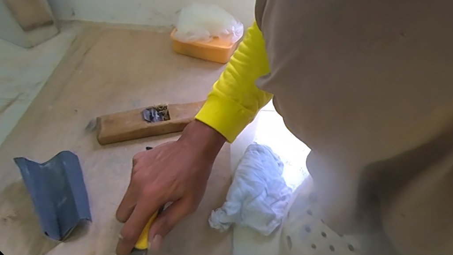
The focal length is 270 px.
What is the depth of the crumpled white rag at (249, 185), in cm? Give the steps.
Edges: (268, 146), (221, 231)
Physical span ≈ 15.6 cm
Span in the image = √((268 − 221)² + (231 − 146)²) = 97 px
Distance from the camera = focal length × physical span / span in the image = 270 × 15.6 / 97 = 43.4 cm
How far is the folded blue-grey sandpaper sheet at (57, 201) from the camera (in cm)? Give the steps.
Edges: (24, 157), (58, 240)
Physical span ≈ 13.2 cm
Span in the image = √((58 − 24)² + (240 − 157)²) = 90 px
Distance from the camera = focal length × physical span / span in the image = 270 × 13.2 / 90 = 39.6 cm
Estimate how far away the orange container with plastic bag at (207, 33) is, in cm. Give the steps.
Edges: (177, 20), (242, 36)
Physical span ≈ 16.5 cm
Span in the image = √((242 − 177)² + (36 − 20)²) = 67 px
Distance from the camera = focal length × physical span / span in the image = 270 × 16.5 / 67 = 66.5 cm
